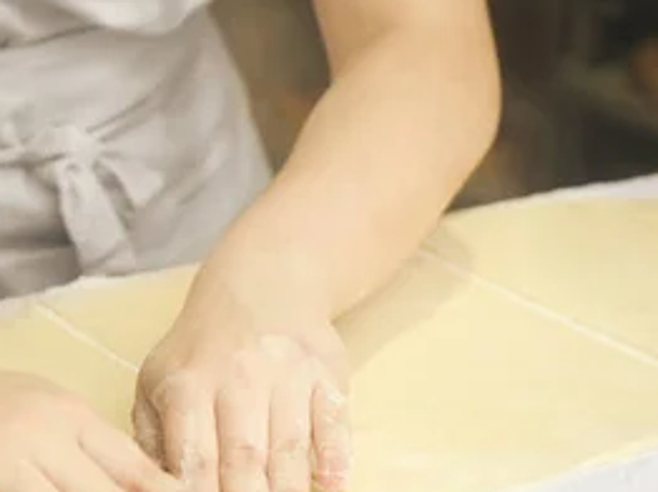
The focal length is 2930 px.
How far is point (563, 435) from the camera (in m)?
1.56
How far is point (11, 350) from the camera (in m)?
1.68
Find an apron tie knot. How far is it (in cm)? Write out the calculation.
Location: (94, 194)
Opposite edges: (64, 126), (129, 269)
Span in pixels = √((129 - 64)² + (269 - 126)²) = 157 px
Real span ≈ 10.0 cm
Distance = focal length · real span / span in pixels = 2930 · 10.0 / 157 = 186.6 cm
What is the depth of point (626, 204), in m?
1.92
